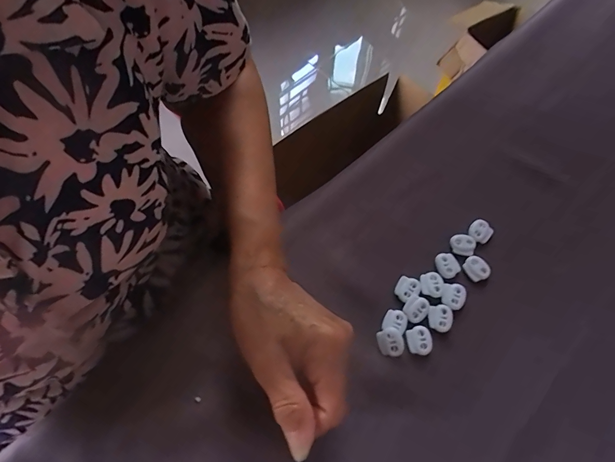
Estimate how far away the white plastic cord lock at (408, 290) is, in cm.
31.1
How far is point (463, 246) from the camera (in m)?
0.327
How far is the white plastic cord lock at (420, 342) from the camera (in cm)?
29.5
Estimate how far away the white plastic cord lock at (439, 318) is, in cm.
30.2
